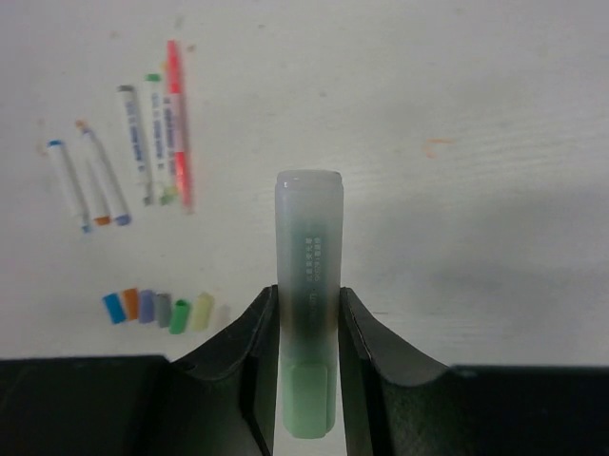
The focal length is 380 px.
farther of the spot at pixel column 33, row 56 and the mint-green highlighter pen seen at column 308, row 237: the spot at pixel column 33, row 56
the spot at pixel column 294, row 198 → the spot at pixel column 48, row 160 length: 44 cm
the mint-green highlighter pen seen at column 308, row 237 to the spot at pixel column 423, row 42 straight line: 16 cm
the spot at pixel column 94, row 170 distance from viewpoint: 38 cm
closer to camera (the spot at pixel column 384, row 122 vs the spot at pixel column 48, row 160): the spot at pixel column 384, row 122
